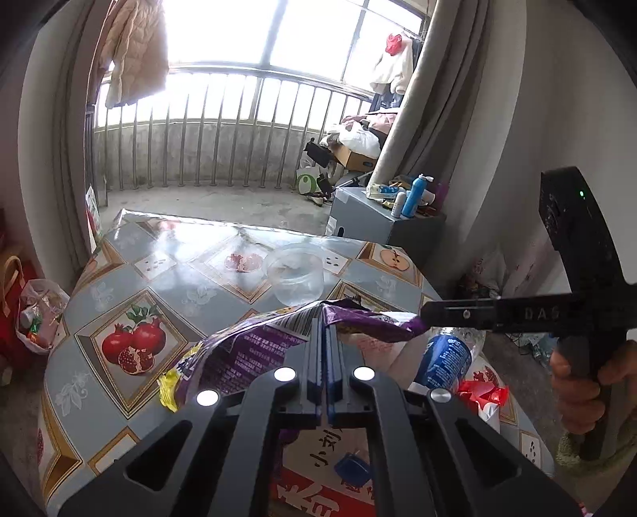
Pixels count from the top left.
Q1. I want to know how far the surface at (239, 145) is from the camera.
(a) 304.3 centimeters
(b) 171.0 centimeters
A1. (b)

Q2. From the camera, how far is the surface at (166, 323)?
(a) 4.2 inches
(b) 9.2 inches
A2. (b)

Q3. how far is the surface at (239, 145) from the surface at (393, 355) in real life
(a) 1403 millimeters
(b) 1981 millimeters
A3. (b)

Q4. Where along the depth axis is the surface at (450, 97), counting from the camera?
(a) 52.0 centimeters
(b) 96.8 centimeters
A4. (b)

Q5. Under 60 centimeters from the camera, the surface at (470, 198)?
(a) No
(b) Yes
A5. (a)

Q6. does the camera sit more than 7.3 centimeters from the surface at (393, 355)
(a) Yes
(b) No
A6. (a)

